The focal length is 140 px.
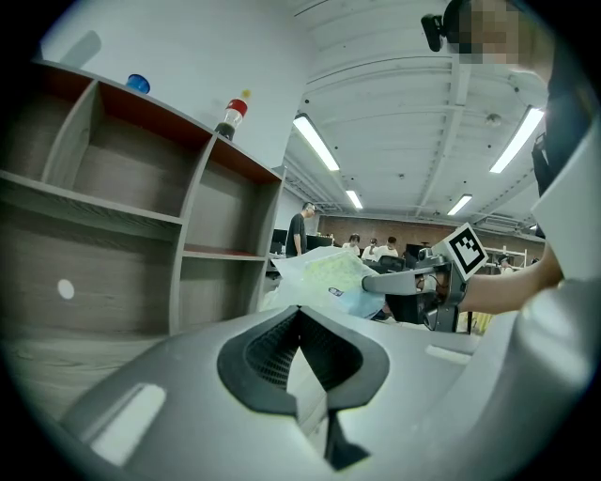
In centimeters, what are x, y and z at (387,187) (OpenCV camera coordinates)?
(217.4, -125.6, 314.2)

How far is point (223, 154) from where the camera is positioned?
0.34 m

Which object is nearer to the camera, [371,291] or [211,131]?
[371,291]

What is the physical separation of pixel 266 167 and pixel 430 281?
469 mm

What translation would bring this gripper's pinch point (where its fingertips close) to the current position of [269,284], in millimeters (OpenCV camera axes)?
(-752, 1080, 3173)

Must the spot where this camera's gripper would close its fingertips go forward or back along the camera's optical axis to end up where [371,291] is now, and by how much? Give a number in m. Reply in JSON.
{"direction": "forward", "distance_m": 0.087}

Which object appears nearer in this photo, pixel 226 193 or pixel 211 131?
pixel 211 131

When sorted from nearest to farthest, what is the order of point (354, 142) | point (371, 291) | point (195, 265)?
point (371, 291)
point (195, 265)
point (354, 142)

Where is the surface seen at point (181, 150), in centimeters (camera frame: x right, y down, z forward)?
(-33.0, -24.0, 28.7)

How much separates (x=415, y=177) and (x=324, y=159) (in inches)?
81.62

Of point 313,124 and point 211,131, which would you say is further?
point 313,124

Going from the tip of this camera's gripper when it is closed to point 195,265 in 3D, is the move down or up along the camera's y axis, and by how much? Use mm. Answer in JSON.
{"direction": "down", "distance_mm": 34}

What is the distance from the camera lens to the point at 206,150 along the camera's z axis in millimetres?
253

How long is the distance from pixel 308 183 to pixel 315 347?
3.91m

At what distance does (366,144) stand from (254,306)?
2.70m

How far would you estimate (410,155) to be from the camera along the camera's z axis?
1890 mm

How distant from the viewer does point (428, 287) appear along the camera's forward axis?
0.15 metres

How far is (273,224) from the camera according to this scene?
0.47m

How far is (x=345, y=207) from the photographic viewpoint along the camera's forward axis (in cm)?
471.1

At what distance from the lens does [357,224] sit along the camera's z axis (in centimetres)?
478.3

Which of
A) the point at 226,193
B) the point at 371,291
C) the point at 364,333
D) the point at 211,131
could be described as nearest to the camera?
the point at 364,333

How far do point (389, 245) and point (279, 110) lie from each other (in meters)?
2.70

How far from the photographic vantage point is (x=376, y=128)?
163.2 cm

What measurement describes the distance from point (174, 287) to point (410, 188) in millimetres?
4119

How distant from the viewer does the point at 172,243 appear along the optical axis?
279mm

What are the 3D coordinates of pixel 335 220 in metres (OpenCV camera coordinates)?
(1.292, -0.631, 5.152)

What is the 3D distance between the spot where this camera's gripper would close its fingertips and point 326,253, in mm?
109
